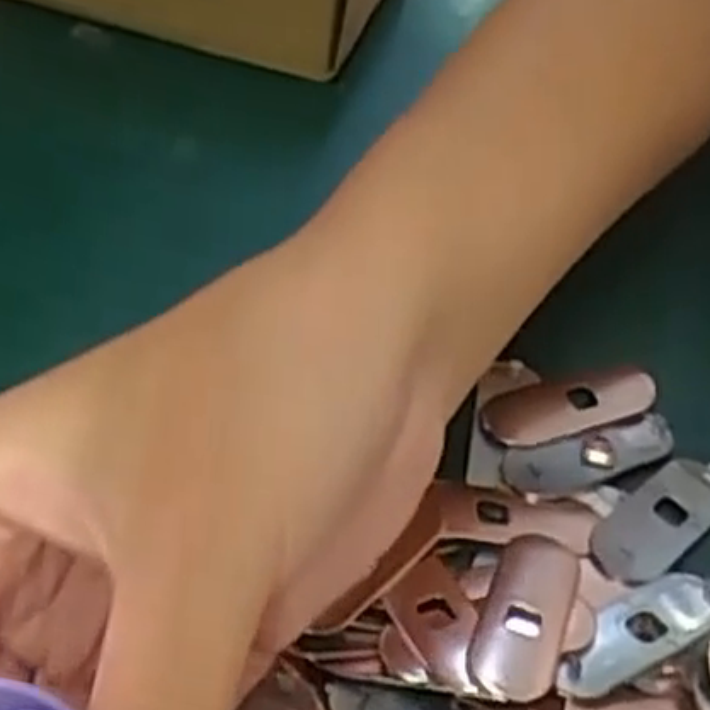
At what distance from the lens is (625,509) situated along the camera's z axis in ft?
1.000

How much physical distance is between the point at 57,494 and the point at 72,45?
272 millimetres

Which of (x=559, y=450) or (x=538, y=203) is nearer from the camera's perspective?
(x=538, y=203)

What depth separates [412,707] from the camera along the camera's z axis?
0.261m

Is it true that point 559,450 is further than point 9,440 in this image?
Yes

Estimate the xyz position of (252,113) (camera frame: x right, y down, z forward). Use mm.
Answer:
(-36, -84, 401)

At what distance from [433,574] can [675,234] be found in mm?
147

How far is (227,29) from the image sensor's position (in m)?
0.391

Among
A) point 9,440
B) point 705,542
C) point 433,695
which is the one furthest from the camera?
point 705,542

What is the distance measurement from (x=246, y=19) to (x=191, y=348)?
0.736ft

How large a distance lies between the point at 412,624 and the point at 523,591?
0.029 m

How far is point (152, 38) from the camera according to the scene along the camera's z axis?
411mm

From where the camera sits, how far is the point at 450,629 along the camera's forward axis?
26.9cm

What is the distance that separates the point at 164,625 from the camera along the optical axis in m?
0.169

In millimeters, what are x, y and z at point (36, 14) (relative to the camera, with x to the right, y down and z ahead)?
(-117, -126, 416)

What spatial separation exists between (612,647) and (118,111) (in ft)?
0.775

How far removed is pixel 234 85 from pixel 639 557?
0.717ft

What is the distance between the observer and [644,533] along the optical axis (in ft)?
0.985

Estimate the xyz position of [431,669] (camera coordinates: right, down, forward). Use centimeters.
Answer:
(1.6, 6.9, 26.3)

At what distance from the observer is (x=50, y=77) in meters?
0.400

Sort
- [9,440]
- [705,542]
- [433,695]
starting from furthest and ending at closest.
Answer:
[705,542]
[433,695]
[9,440]

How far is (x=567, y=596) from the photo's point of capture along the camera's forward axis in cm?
28.1
